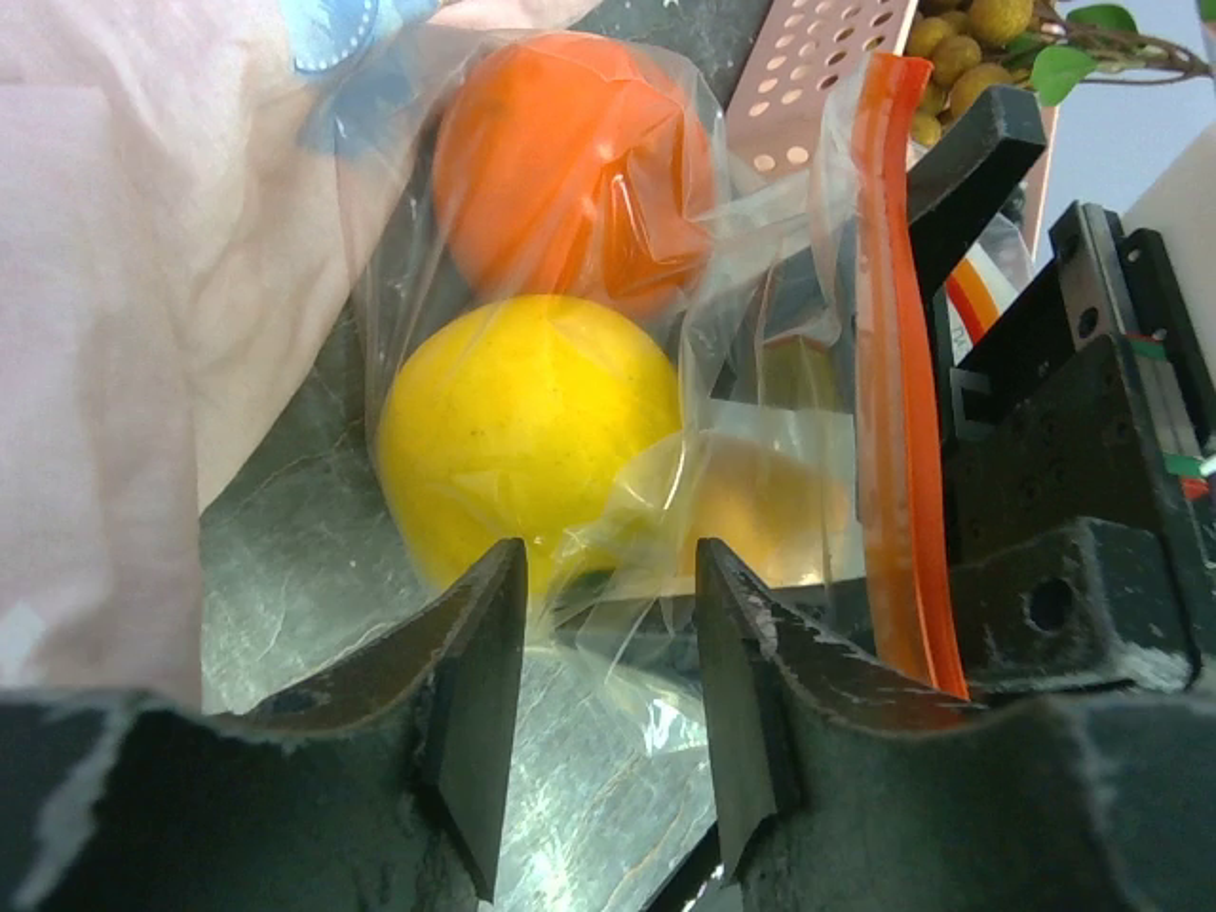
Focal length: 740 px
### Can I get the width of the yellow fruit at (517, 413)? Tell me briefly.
2.9in wide.

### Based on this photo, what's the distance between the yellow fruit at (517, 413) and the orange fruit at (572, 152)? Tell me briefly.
Just about 2.9in.

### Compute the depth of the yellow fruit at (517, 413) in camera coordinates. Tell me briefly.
Roughly 6.3in.

